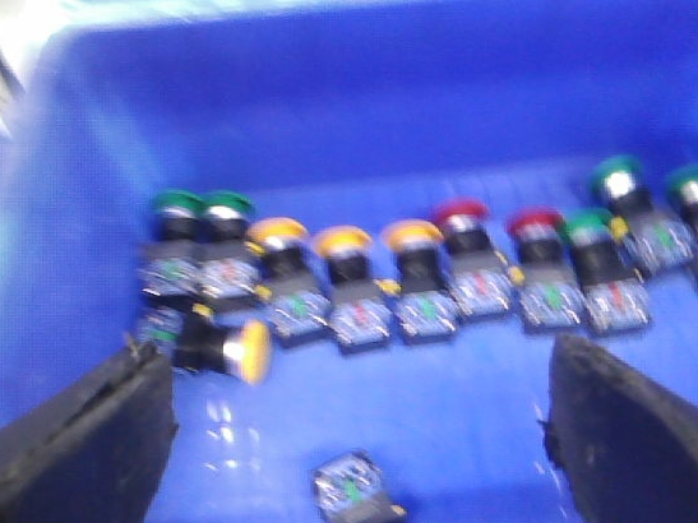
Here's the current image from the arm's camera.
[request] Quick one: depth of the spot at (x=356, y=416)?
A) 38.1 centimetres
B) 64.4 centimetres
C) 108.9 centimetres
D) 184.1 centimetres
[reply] A
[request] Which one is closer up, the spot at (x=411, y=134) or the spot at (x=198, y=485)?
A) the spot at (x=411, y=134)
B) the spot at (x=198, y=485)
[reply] B
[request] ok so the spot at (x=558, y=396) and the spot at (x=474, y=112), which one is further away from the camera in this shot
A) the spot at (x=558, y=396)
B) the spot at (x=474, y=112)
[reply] B
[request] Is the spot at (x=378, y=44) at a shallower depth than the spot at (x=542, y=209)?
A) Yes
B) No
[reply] A
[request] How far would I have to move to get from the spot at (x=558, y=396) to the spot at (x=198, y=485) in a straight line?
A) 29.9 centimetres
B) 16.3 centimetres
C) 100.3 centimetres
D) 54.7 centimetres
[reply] A
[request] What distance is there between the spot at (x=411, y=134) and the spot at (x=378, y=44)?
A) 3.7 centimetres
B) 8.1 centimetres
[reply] B
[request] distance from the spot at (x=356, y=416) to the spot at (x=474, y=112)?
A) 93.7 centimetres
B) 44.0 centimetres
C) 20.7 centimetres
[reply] C
